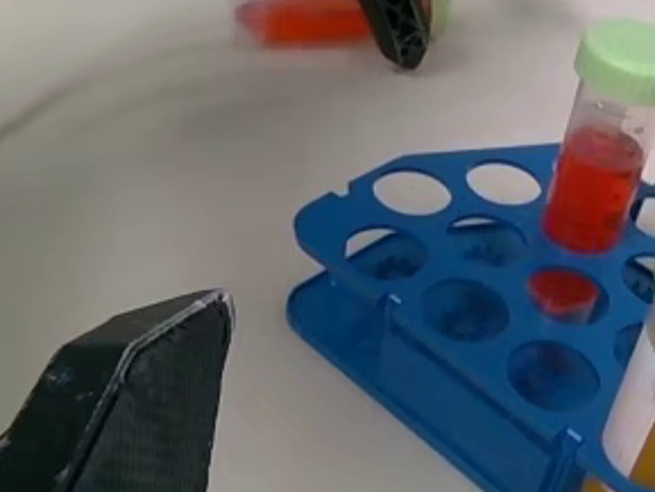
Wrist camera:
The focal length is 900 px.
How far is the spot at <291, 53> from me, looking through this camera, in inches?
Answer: 18.1
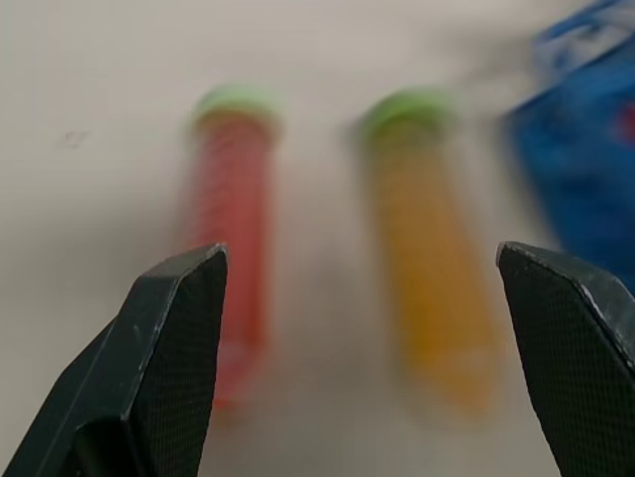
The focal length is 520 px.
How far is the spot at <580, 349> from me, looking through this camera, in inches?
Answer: 2.8
